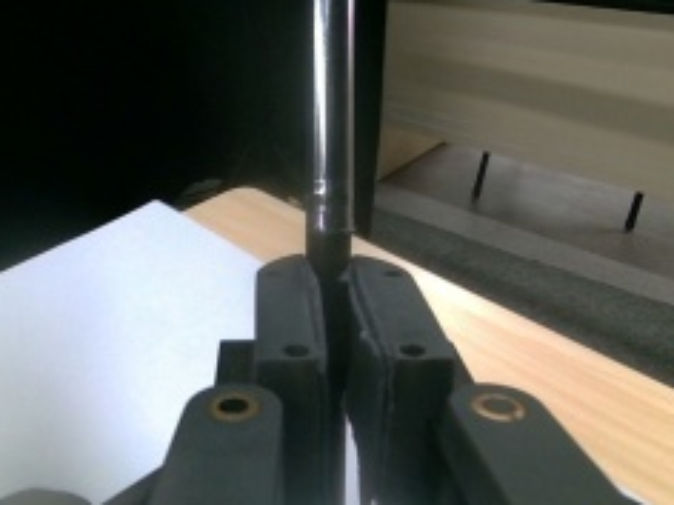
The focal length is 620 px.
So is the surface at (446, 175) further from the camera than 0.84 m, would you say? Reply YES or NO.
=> YES.
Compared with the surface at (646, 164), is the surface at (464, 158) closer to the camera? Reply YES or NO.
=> NO.
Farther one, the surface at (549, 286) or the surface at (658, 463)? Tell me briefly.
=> The surface at (549, 286) lies farther out.
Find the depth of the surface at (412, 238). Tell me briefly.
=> The surface at (412, 238) sits about 1.77 m away.
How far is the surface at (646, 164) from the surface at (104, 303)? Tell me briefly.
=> 1.24 m
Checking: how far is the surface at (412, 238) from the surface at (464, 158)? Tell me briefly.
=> Roughly 0.52 m.
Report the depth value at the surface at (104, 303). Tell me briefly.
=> Maybe 0.45 m.
